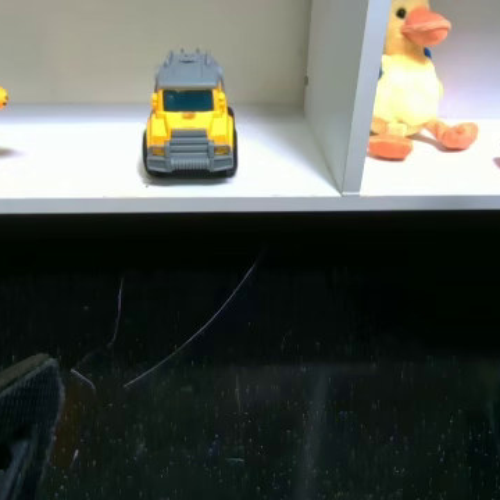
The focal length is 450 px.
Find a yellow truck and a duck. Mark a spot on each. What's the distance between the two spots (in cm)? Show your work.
Yellow truck: at (189, 147), depth ~ 28.2 cm
Duck: at (411, 88), depth ~ 33.6 cm
Gap across the image ~ 16.9 cm
Depth gap = 33.6 - 28.2 = 5.4 cm
Total distance = sqrt(gap across the image**2 + depth gap**2) = sqrt(16.9**2 + 5.4**2) = 17.7 cm
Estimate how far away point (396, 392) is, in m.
0.284
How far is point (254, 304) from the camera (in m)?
0.352
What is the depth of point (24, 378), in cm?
8.9
